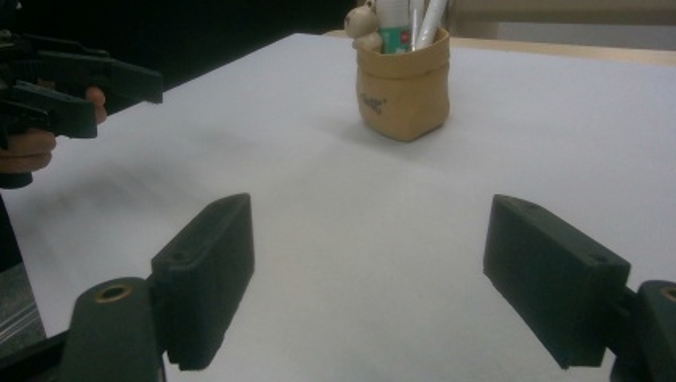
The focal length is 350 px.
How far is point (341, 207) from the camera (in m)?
0.249
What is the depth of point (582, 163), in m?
0.242
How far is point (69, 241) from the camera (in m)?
0.273
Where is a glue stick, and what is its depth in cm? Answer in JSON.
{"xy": [393, 45], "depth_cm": 28.9}
